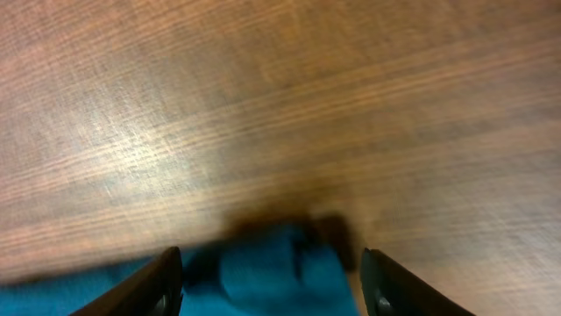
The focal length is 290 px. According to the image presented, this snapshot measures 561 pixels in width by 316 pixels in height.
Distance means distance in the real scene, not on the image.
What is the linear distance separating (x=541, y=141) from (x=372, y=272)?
0.209 ft

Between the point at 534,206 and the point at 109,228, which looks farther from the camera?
the point at 109,228

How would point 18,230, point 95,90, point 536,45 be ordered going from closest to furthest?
point 536,45 → point 95,90 → point 18,230

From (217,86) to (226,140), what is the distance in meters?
0.02

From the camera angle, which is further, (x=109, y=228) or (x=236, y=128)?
(x=109, y=228)

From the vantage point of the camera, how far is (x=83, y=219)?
0.12 m

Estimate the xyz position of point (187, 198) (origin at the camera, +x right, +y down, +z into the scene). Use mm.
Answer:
(-35, 16, 111)

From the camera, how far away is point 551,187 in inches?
3.40

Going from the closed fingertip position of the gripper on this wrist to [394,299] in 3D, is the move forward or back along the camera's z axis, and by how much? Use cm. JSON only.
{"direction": "back", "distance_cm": 2.3}

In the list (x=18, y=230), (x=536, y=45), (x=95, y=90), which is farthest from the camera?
(x=18, y=230)

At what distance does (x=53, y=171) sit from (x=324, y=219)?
115 mm

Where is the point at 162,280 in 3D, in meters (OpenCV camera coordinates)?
(-0.031, 0.033, 0.077)

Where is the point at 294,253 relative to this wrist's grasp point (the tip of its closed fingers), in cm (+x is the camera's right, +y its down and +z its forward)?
(0.6, -0.1, 0.4)

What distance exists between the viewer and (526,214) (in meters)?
0.09

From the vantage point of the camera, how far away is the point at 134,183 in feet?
0.38

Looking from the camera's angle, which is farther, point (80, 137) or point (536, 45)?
point (80, 137)

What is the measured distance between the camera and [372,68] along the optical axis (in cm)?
8.9

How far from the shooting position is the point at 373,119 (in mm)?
92

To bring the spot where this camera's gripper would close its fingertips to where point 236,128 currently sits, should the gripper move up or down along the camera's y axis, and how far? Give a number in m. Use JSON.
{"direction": "up", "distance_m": 0.045}

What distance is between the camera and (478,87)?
84mm

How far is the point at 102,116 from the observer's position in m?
0.11

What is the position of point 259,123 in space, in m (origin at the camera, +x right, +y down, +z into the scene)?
(-0.006, -0.012, 0.099)

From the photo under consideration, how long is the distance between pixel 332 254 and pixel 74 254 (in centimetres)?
11.5

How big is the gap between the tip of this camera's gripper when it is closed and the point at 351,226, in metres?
0.03

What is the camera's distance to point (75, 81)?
0.11m

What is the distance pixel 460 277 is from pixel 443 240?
0.01 meters
